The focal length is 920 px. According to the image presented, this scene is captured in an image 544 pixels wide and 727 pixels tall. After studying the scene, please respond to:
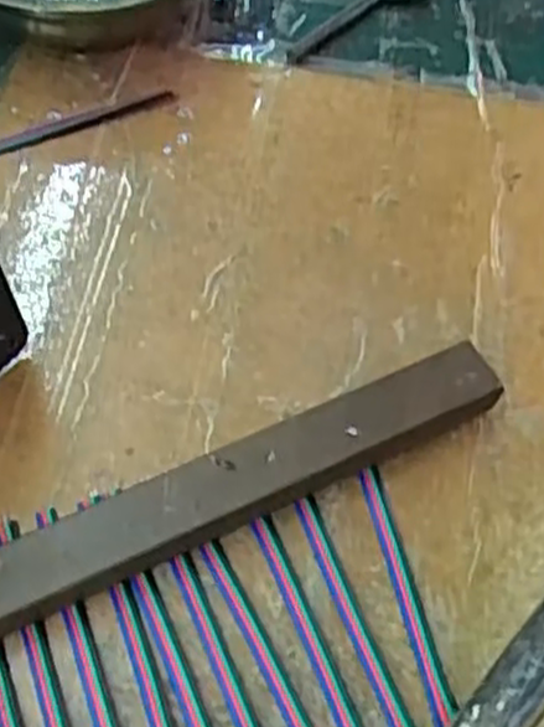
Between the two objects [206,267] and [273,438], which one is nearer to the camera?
[273,438]

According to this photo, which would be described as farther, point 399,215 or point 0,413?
point 399,215

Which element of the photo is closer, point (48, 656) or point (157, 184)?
point (48, 656)

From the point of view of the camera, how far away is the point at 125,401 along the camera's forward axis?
288 mm

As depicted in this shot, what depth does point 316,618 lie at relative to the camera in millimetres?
259

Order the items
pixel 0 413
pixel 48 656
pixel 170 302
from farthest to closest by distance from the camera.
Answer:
pixel 170 302
pixel 0 413
pixel 48 656

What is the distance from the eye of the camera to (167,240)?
322 mm

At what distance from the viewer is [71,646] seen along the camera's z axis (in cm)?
24.6

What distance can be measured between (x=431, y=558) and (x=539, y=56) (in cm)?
22.8

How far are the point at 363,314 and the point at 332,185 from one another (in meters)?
0.058

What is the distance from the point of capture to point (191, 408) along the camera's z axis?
287mm

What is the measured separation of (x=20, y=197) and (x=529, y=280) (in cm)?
18.1

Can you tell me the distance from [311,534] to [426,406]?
0.051 m

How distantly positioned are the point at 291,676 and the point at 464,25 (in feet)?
0.921

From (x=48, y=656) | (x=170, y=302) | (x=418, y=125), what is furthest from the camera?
(x=418, y=125)

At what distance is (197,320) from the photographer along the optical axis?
1.004ft

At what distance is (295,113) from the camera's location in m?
0.360

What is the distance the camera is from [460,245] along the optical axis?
1.088 feet

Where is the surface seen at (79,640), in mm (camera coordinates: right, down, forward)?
(-53, 77, 247)

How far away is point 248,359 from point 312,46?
152mm

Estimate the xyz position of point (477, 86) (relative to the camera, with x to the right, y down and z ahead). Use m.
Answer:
(0.080, -0.109, 0.378)

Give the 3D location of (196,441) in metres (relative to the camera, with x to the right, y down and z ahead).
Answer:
(-0.024, 0.024, 0.281)

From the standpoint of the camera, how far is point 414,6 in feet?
1.312
